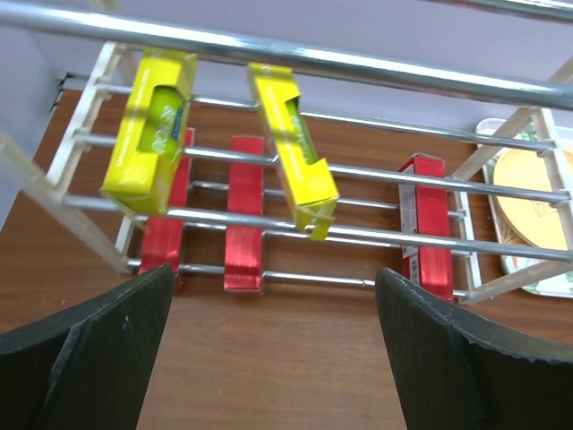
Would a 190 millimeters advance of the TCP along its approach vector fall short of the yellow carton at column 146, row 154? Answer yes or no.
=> no
